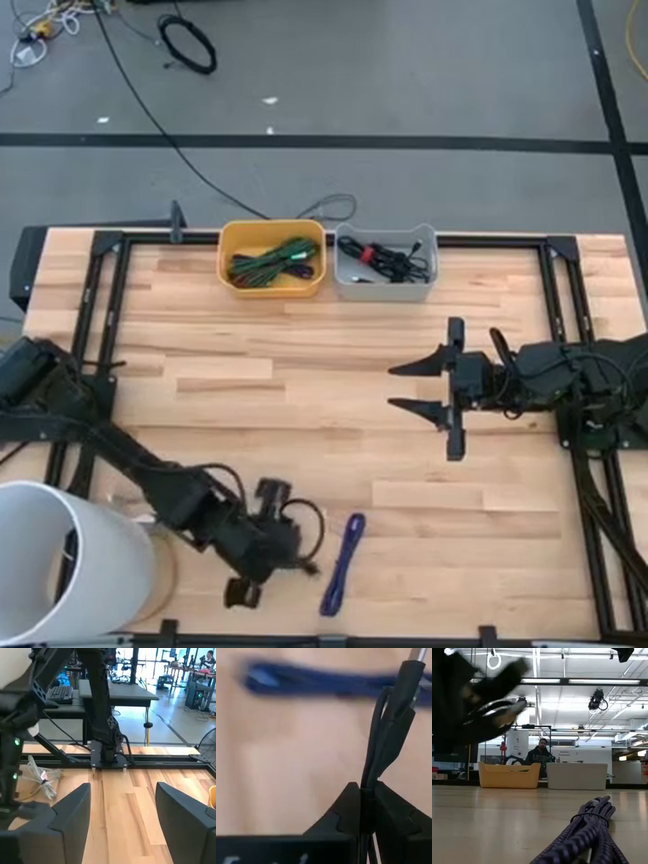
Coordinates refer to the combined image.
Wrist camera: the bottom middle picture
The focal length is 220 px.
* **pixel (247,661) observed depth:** 19.1 cm
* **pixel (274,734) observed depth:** 17.6 cm
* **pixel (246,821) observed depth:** 16.3 cm
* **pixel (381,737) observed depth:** 10.0 cm
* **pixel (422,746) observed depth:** 16.9 cm
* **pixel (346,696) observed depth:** 18.1 cm
